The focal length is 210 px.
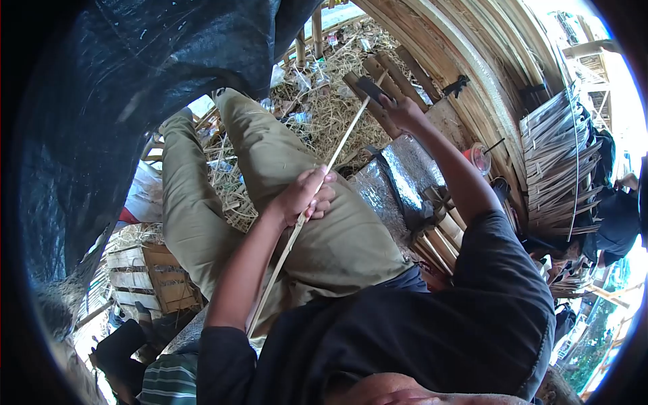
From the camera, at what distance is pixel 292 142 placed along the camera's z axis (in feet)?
1.62

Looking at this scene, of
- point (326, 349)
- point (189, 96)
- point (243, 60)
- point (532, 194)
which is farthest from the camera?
point (532, 194)

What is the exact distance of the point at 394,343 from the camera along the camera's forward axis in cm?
19.3

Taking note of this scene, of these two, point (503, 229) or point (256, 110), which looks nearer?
point (503, 229)

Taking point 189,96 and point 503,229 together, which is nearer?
point 503,229

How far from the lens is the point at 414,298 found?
268 mm

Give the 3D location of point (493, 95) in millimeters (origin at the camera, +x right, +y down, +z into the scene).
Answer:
(447, -302, 409)

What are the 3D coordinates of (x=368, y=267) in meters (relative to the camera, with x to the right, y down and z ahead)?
(0.059, 0.126, 0.375)

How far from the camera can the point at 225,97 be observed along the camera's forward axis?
501 mm

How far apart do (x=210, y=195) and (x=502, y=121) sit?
0.90m

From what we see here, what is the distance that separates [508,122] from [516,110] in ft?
0.19

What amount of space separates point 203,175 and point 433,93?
0.75 meters

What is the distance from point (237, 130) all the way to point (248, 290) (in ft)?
1.23

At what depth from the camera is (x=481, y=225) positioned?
0.32 m

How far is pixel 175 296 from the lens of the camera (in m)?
0.73

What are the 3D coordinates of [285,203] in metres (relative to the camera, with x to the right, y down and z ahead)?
(-0.090, 0.004, 0.354)

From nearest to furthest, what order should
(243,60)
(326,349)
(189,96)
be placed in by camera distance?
(326,349) < (243,60) < (189,96)

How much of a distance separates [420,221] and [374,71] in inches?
18.27

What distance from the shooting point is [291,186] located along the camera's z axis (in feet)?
1.19

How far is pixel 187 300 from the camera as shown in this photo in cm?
83.6

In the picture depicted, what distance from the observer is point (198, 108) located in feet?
3.38

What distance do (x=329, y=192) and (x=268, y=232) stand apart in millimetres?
133

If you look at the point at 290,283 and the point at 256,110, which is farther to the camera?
the point at 256,110
